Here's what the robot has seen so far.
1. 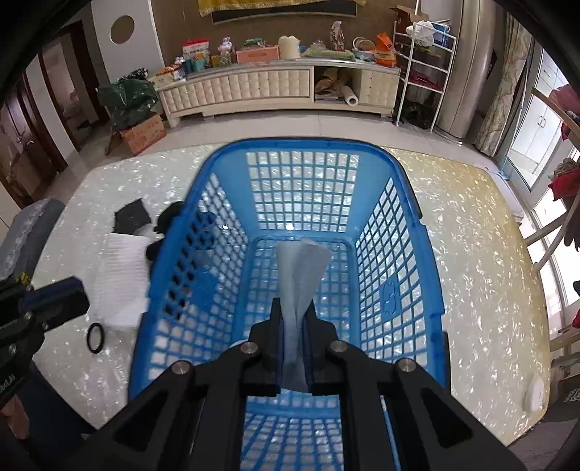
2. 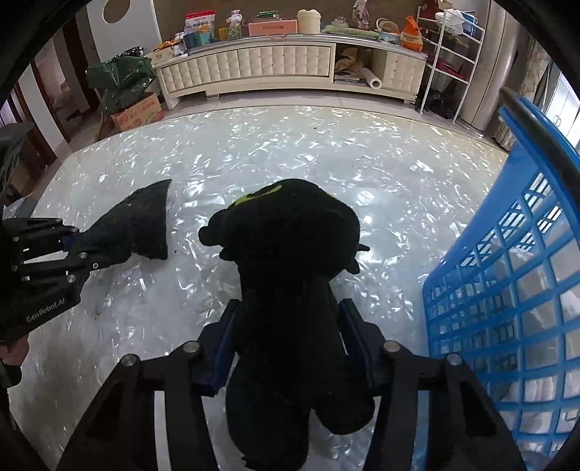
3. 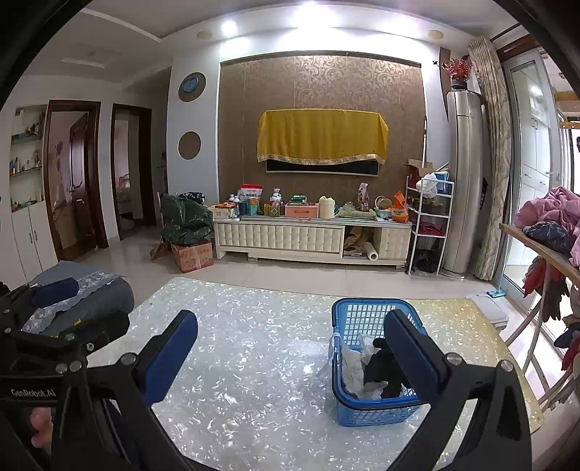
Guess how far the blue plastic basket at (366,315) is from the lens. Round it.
Estimated at 0.45 meters.
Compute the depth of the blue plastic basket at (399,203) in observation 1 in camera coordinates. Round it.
Around 0.16 meters.
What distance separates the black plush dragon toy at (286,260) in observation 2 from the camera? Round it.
It's about 0.11 meters away.
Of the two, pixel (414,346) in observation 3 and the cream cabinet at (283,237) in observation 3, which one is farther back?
The cream cabinet at (283,237) in observation 3 is farther.
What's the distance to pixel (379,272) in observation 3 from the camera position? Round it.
About 1.71 meters.
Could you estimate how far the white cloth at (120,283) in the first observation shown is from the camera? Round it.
The white cloth at (120,283) in the first observation shown sits about 0.21 meters away.
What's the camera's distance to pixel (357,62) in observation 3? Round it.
1.48 meters, roughly.
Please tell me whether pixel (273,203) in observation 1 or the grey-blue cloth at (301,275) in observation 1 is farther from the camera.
Pixel (273,203) in observation 1 lies farther out.
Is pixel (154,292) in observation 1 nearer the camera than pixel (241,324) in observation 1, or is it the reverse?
Pixel (154,292) in observation 1 is closer.
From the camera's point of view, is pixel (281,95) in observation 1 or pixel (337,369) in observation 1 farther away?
Farther: pixel (281,95) in observation 1
